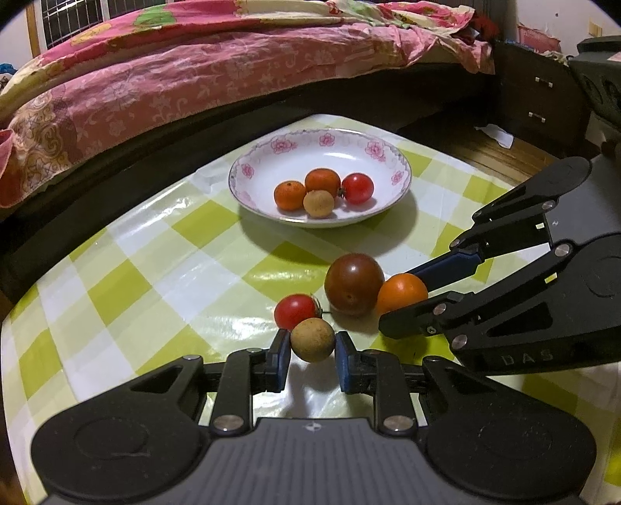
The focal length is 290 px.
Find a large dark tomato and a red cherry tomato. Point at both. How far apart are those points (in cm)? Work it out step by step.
Large dark tomato: pixel (354, 284), depth ≈ 17.9 cm
Red cherry tomato: pixel (296, 311), depth ≈ 17.6 cm
Gap in the image plane ≈ 4.0 cm
Depth gap = 17.9 - 17.6 = 0.3 cm
Straight-line distance = sqrt(gap in the image plane^2 + depth gap^2) = sqrt(4.0^2 + 0.3^2) = 4.0 cm
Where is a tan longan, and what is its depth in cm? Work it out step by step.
Position in the image: (313, 339)
Edges: (312, 317), (312, 363)
Size in pixels = 363 - 317 = 46 px
Physical size ≈ 2.4 cm
Depth = focal length * physical size / size in pixels = 290 * 2.4 / 46 = 15.1 cm
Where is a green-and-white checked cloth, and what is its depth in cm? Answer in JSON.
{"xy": [155, 264], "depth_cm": 23.4}
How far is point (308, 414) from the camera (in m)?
0.151
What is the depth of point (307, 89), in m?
0.397
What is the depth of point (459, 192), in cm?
28.6
